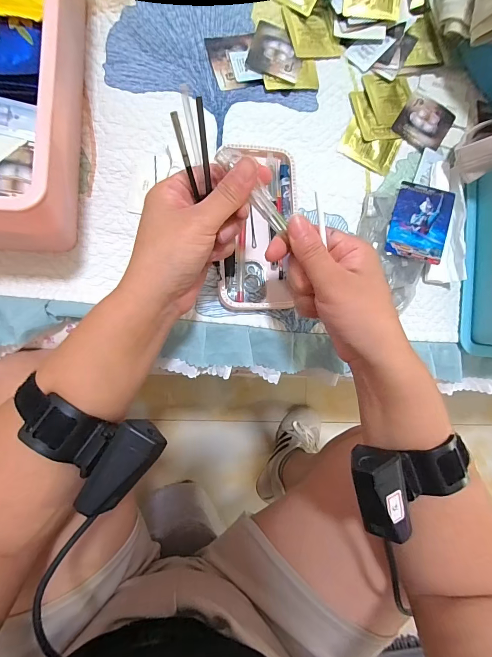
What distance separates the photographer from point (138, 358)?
0.247 m

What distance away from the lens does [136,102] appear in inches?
13.93

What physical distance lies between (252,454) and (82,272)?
0.624 m

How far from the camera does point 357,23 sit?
15.79 inches

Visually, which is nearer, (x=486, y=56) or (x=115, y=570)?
(x=115, y=570)

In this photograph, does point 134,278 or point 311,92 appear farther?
point 311,92

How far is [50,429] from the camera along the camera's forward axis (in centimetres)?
22.0

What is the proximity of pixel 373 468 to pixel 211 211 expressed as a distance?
209mm

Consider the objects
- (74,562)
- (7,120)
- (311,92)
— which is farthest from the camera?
(311,92)

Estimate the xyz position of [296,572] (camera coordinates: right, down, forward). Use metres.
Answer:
(0.056, 0.269, 0.368)

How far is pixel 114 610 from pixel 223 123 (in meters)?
0.518

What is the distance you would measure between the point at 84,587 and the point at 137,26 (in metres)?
0.572

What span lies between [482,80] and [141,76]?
406 millimetres

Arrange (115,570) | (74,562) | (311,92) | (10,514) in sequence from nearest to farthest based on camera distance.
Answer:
(10,514) < (74,562) < (115,570) < (311,92)

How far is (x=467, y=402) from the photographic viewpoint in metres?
0.936

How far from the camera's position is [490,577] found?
0.240m

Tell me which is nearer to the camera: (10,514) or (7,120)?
(10,514)

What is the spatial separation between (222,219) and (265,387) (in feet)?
2.103

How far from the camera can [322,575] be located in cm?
35.2

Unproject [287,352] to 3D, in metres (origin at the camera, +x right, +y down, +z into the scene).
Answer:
(0.044, 0.026, 0.355)

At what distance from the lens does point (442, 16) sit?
0.397 m

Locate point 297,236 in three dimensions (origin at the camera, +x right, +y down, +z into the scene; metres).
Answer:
(0.038, -0.067, 0.251)

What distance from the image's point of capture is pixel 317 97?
1.304ft
